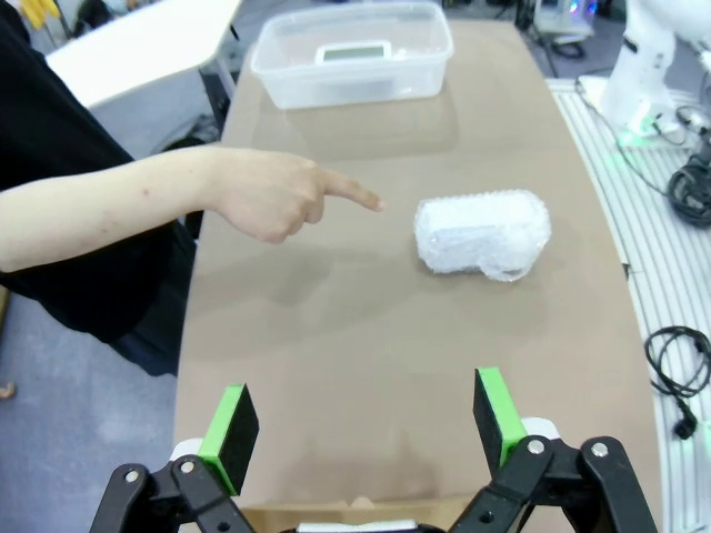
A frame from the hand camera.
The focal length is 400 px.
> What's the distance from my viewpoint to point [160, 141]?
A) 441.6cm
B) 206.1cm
B)
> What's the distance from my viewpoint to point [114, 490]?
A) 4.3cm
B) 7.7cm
B)
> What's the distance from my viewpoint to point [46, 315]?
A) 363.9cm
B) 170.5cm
B)
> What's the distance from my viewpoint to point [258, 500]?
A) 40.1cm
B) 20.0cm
A)
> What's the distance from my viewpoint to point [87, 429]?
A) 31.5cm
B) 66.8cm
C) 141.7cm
C)
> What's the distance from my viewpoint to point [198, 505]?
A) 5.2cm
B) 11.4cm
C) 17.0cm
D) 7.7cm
D)
